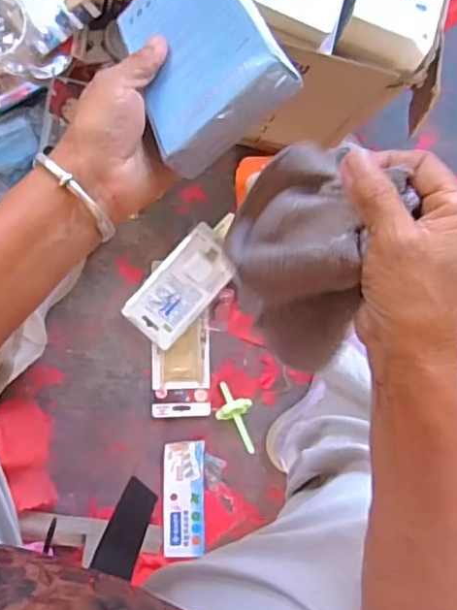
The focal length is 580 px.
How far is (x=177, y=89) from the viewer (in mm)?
336

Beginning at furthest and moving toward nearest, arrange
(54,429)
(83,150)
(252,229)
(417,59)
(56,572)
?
(54,429) > (417,59) > (252,229) > (83,150) > (56,572)

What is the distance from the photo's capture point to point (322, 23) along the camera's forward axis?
51.9 centimetres

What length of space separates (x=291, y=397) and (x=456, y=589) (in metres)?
0.508

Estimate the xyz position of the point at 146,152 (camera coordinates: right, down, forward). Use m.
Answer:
(-0.049, -0.092, 0.339)

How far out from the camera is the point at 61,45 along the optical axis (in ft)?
2.295

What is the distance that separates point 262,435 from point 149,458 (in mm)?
153

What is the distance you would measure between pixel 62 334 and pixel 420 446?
1.854 feet

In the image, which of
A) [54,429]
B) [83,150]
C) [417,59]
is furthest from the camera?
[54,429]

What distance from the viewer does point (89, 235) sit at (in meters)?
0.320

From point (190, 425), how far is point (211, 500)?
0.104 metres

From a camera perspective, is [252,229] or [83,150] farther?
[252,229]

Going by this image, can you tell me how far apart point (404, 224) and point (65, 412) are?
60.3 centimetres

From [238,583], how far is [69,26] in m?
0.648

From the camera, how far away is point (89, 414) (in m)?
0.776

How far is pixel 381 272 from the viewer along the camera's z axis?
0.924 feet

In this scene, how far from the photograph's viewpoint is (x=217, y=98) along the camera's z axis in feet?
1.017

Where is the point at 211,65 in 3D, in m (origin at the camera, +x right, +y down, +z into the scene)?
(-0.011, -0.138, 0.324)

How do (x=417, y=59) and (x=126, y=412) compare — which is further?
(x=126, y=412)

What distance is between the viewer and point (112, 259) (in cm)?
77.3

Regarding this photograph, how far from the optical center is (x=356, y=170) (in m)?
0.293

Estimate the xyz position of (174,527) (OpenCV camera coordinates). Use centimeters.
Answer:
(-7.4, 29.1, 78.3)

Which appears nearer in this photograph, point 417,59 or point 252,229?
point 252,229
